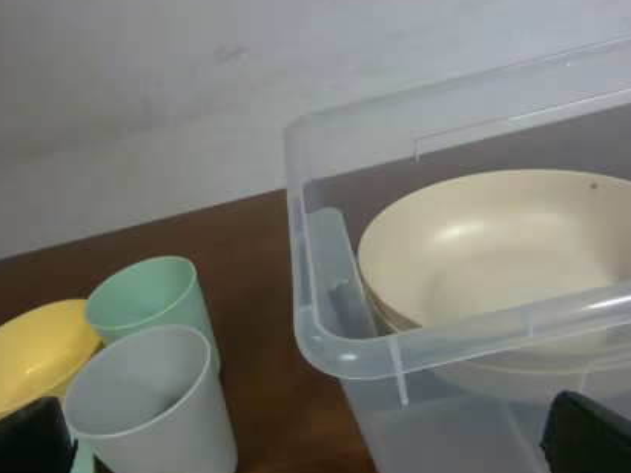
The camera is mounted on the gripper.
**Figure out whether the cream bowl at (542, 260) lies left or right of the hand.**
right

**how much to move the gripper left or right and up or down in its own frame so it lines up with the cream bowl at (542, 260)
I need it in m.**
0.162 meters to the right, 0.092 meters down

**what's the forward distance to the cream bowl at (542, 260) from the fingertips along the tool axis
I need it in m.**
0.241 meters

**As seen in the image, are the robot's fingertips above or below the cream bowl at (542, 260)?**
below

